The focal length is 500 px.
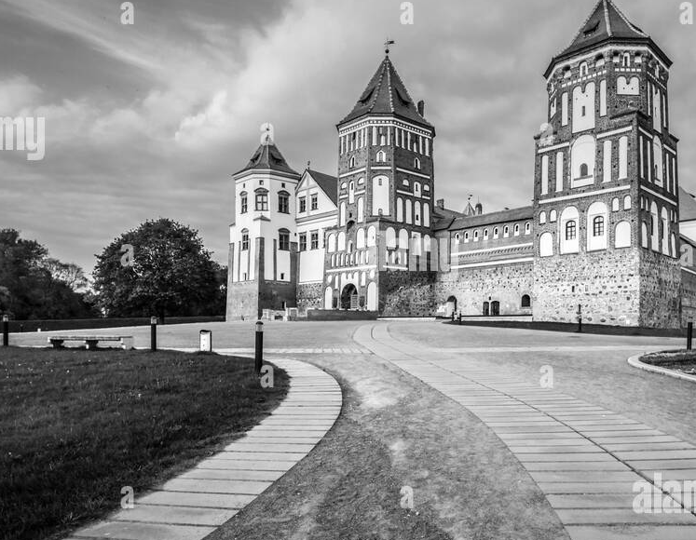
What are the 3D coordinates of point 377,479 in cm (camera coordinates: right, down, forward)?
(28, 189, 437)

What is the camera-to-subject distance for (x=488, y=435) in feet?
18.1

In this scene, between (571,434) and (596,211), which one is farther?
(596,211)

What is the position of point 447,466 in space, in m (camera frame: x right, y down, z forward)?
(0.96, 1.88, 4.56)

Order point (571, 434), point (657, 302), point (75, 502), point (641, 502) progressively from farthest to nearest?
point (657, 302) > point (571, 434) > point (75, 502) > point (641, 502)

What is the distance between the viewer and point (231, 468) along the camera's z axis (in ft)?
16.0

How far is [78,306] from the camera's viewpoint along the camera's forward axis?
60582 mm

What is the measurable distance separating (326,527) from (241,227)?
54644 millimetres

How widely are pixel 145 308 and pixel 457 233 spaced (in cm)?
3291

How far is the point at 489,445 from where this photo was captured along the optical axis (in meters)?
5.11

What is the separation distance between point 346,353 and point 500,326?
1990 cm

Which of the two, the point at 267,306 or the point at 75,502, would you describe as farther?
the point at 267,306

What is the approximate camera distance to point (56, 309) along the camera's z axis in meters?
55.9

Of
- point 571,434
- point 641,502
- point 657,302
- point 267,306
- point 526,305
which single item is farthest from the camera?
point 267,306

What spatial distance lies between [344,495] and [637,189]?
119 feet

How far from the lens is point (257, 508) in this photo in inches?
152

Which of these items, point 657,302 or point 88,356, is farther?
point 657,302

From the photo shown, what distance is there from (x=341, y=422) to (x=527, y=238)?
43.7 metres

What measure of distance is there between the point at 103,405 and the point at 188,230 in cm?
5472

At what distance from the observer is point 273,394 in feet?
28.2

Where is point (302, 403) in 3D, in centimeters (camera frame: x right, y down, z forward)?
(-67, 209, 780)

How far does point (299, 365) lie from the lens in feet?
40.1

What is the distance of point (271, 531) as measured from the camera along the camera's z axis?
344 centimetres
